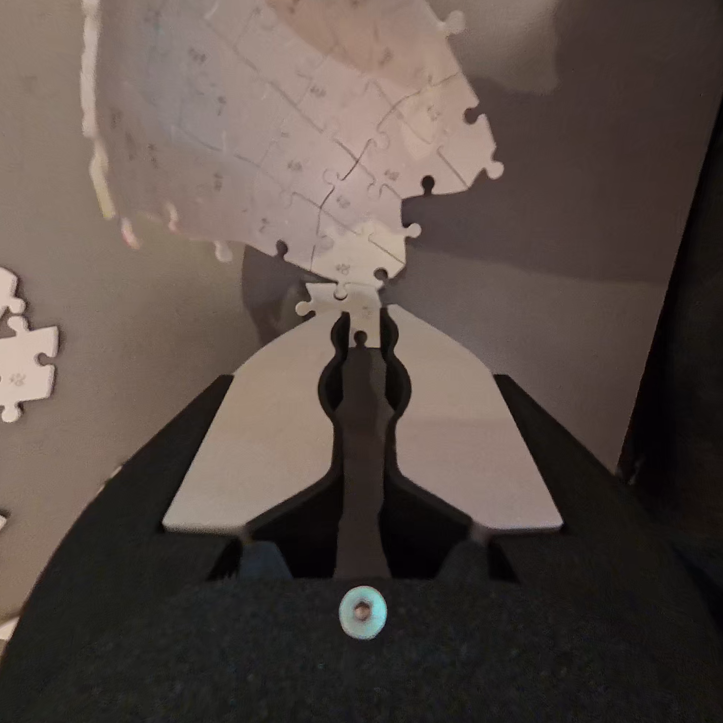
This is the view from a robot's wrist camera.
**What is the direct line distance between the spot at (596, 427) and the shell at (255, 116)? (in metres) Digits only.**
0.182

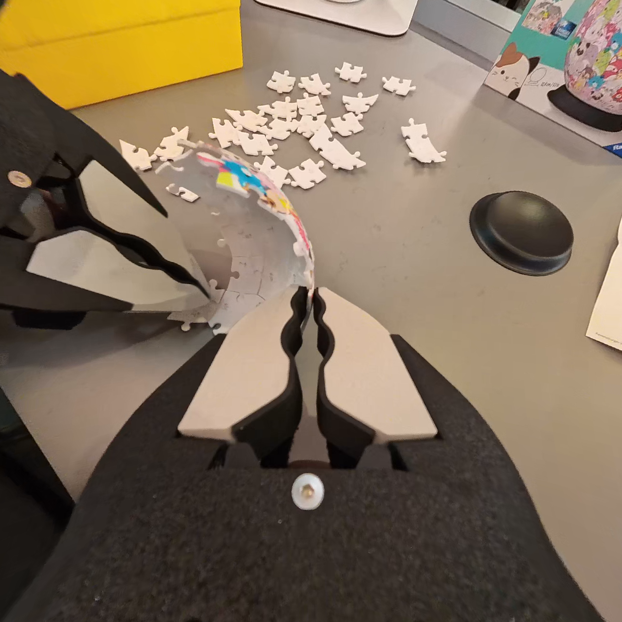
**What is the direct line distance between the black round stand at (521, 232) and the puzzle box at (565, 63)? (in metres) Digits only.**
0.211

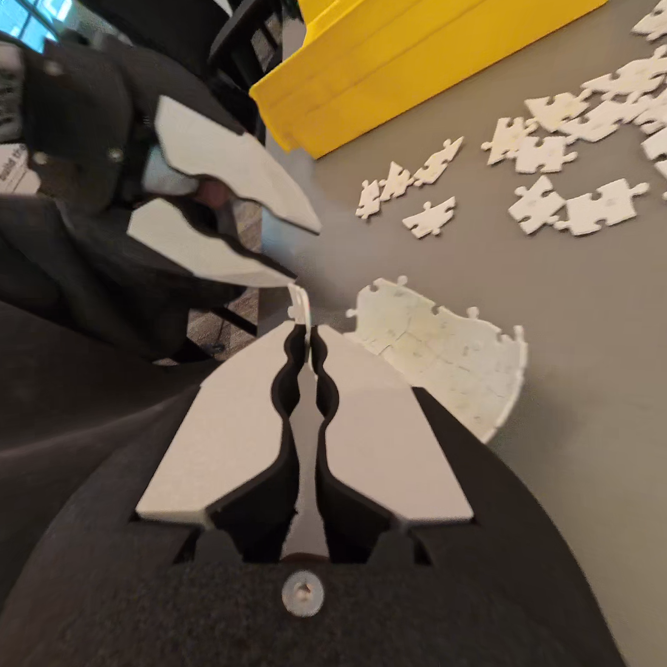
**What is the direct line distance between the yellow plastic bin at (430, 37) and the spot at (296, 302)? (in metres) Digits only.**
0.287

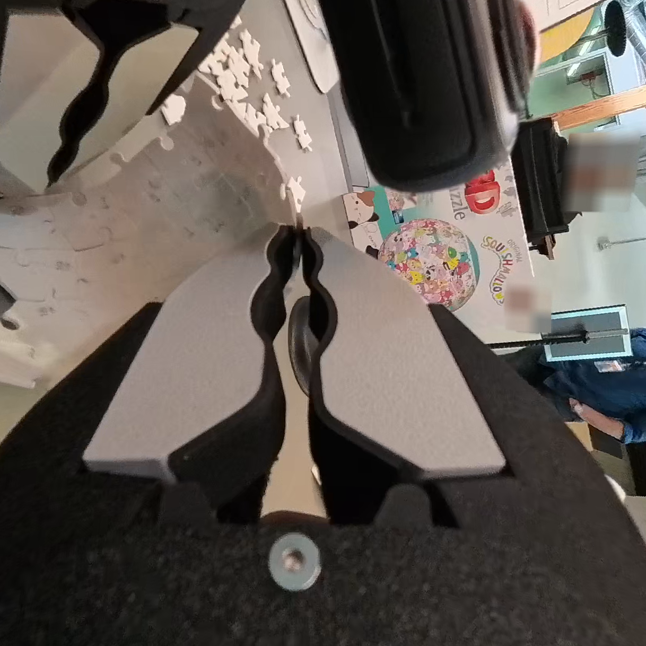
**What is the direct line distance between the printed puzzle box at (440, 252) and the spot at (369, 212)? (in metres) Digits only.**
0.098

